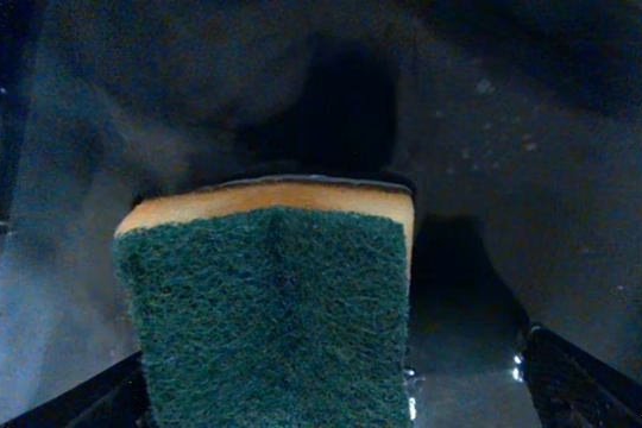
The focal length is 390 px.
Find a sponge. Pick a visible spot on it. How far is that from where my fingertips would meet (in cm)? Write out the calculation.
Where the fingertips would meet: pixel (361, 356), depth ≈ 9.5 cm
Sponge: pixel (266, 310), depth ≈ 7.5 cm
Forward = object depth - fingertip depth = 7.5 - 9.5 = -2.0 cm
Right of the fingertips ≈ -1.8 cm
Down from the fingertips ≈ -1.6 cm
Straight-line distance = √(forward² + right² + down²) = √((-2.0)² + (-1.8)² + (-1.6)²) = 3.1 cm
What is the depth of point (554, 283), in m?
0.10
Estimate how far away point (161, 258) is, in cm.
7.0
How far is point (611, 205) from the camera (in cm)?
9.9
